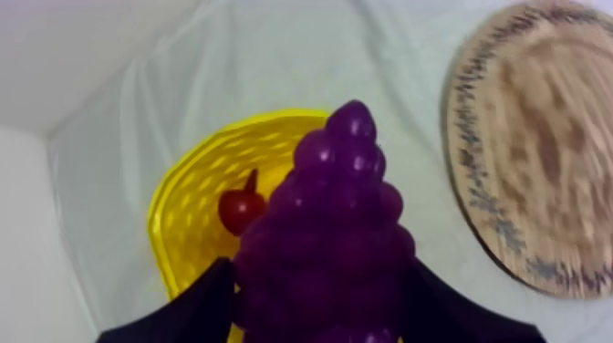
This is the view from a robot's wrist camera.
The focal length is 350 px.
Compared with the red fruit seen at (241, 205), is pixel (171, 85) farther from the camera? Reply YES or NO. YES.
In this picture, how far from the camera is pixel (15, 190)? 38.6 centimeters, roughly.
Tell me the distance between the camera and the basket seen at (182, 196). About 28.8 centimeters.
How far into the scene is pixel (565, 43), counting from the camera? Its depth is about 29.2 centimeters.
